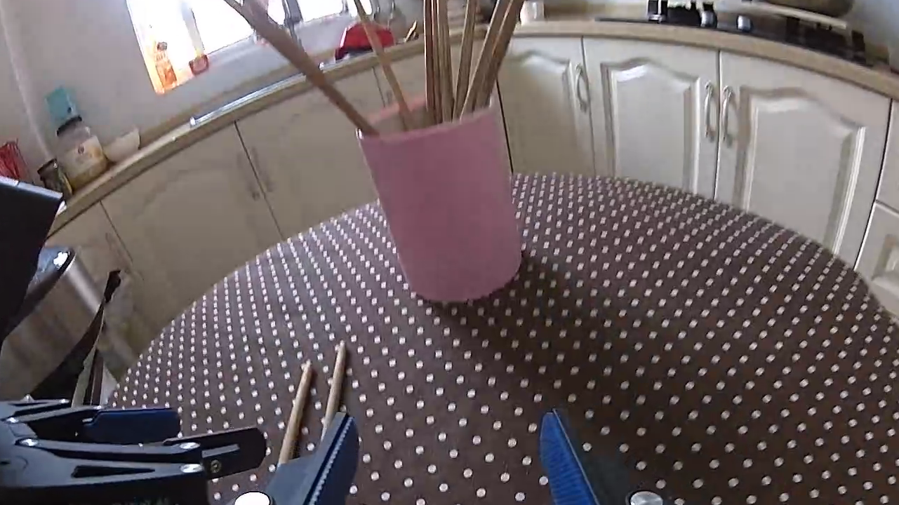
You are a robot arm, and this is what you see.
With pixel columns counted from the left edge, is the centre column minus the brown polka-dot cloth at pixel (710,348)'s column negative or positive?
Negative
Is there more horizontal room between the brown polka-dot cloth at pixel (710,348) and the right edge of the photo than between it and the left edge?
No
